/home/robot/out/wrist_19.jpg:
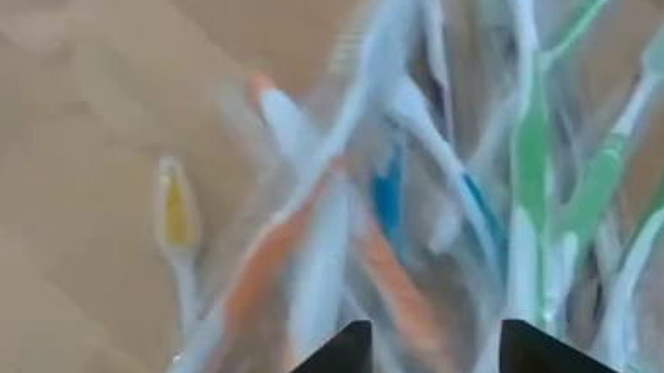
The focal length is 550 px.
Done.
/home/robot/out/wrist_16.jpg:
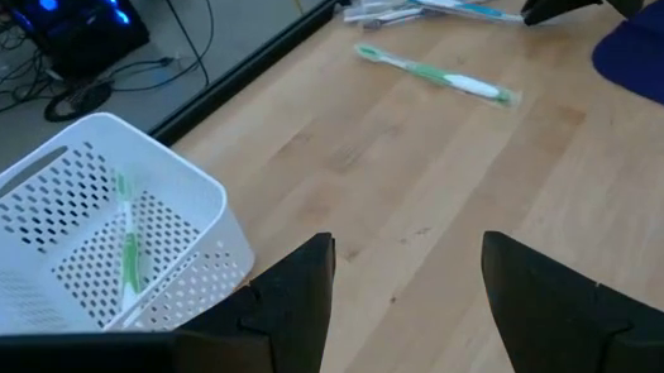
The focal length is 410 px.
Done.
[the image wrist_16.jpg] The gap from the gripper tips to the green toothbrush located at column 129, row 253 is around 0.319 m.
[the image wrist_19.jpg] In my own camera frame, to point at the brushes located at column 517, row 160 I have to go up.
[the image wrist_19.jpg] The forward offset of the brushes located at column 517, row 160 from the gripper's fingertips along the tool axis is 0.080 m.
